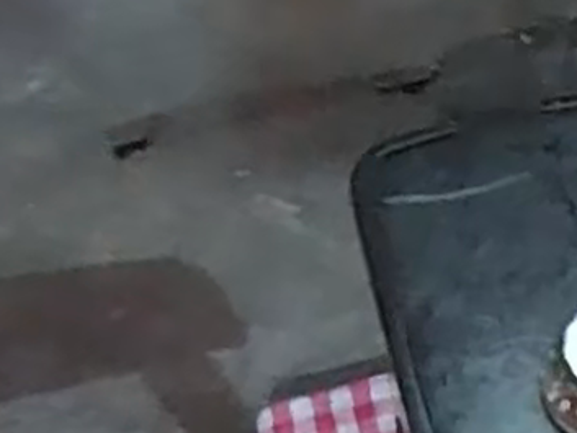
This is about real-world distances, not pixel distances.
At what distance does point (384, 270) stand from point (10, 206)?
19.5 centimetres

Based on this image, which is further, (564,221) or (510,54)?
(510,54)

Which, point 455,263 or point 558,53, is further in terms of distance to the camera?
point 558,53

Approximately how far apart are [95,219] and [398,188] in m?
0.18

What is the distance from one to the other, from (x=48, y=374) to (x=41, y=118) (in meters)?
0.20

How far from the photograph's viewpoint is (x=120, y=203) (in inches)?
23.02

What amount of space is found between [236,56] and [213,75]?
0.047ft

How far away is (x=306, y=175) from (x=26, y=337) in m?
0.18

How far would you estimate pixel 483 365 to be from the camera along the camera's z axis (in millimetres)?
427

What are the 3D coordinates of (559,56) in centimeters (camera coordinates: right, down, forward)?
(12.6, -7.5, 55.0)

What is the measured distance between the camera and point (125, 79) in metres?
0.53

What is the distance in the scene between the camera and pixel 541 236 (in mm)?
450

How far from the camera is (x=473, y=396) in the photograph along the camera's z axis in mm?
421

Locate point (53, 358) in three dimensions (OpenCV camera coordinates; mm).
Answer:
(-126, 78, 678)

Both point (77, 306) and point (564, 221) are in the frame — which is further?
point (77, 306)

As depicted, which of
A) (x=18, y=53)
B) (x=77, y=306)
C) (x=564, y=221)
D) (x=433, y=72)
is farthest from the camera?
(x=77, y=306)

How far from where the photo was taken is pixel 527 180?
464 mm

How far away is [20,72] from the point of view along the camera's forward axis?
50.7cm

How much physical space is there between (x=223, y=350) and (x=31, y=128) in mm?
203

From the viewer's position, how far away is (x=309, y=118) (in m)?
0.57

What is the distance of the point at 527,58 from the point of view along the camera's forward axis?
546 millimetres

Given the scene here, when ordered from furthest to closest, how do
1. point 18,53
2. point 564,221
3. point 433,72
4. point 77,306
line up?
point 77,306 > point 433,72 > point 18,53 > point 564,221

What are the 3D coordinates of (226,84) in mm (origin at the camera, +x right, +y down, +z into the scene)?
(-26, -59, 546)
